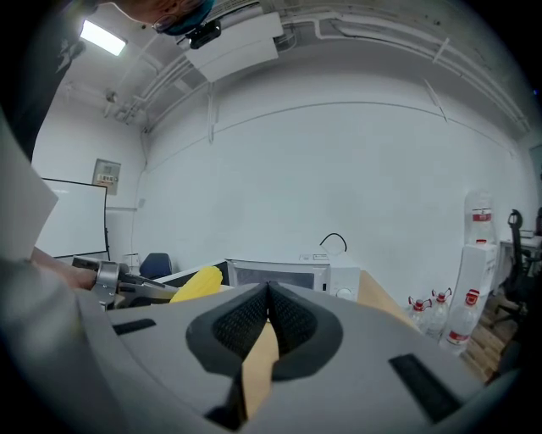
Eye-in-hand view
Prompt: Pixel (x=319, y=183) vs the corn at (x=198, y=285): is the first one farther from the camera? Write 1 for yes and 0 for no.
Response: 1

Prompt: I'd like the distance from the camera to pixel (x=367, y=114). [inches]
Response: 28.1 inches.

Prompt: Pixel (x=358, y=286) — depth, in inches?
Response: I'd estimate 10.3 inches.

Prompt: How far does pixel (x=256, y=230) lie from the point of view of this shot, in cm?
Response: It's about 97.2 centimeters away.

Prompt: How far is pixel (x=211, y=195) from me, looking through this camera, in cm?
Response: It's roughly 110.9 centimeters from the lens.

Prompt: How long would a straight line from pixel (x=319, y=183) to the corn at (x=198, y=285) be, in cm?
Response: approx 87.5 centimeters

